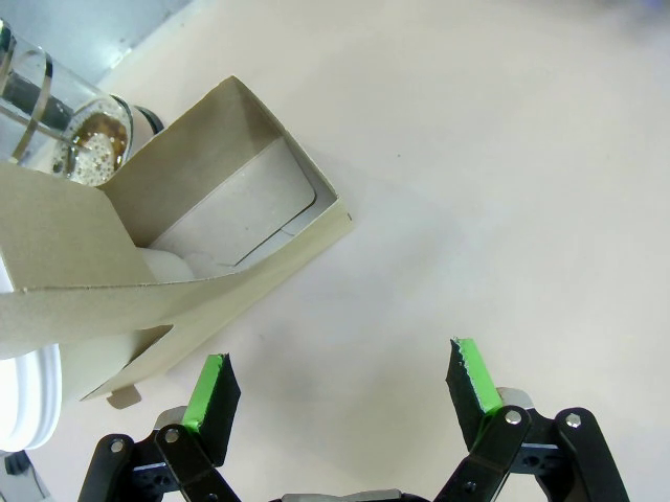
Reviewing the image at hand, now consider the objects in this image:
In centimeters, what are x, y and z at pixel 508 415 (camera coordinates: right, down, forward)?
(4.7, 4.3, 9.0)

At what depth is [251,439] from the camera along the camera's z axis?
0.247 meters

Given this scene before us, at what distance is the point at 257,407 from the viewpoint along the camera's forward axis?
24.8cm

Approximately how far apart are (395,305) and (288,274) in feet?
0.235

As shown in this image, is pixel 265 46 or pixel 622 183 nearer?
pixel 622 183

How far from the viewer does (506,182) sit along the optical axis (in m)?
0.234

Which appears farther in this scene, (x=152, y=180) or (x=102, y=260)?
(x=152, y=180)

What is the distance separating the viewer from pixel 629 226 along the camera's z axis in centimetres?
21.7

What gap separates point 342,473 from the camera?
0.236 m

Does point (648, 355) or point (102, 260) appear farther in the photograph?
point (648, 355)

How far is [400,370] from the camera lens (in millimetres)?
236

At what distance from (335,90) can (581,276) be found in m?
0.217

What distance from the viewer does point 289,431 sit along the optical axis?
0.798 feet

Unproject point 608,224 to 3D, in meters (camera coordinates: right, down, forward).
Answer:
(0.195, -0.023, 0.220)

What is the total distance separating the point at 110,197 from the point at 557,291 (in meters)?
0.281

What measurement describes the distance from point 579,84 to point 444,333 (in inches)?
8.56

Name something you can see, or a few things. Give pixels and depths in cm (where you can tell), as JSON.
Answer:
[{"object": "cardboard carrier", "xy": [209, 198], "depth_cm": 26.1}, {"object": "glass jug", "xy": [41, 100]}]

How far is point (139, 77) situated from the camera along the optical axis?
28.3cm
